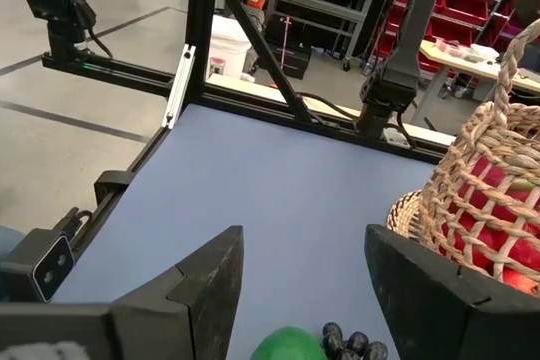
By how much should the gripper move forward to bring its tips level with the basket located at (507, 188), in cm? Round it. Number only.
14

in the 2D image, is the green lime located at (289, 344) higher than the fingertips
no

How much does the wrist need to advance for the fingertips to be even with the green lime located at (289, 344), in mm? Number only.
83

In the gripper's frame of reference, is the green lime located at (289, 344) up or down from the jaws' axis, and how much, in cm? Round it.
down: 14

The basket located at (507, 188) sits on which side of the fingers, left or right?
right

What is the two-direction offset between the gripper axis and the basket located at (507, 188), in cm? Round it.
right: 18 and down: 4

